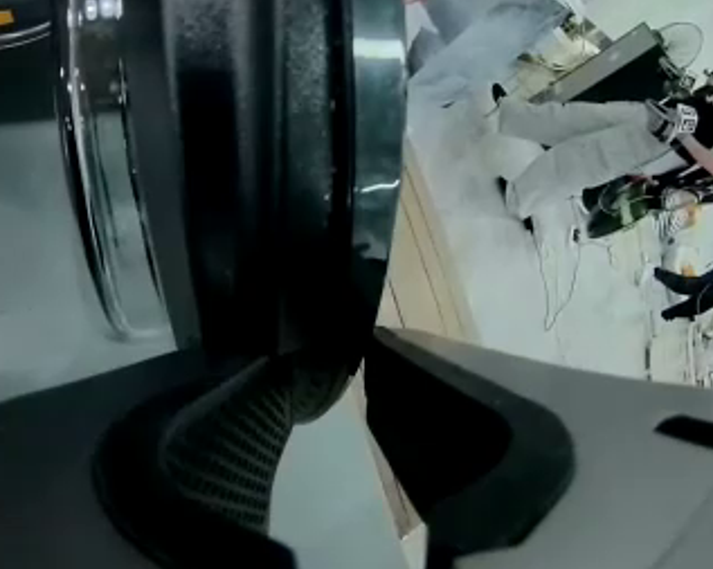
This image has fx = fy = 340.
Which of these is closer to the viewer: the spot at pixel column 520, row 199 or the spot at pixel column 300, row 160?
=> The spot at pixel column 300, row 160.
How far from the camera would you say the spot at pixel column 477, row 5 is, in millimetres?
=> Roughly 846 mm.
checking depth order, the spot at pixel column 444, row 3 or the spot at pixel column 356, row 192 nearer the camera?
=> The spot at pixel column 356, row 192.
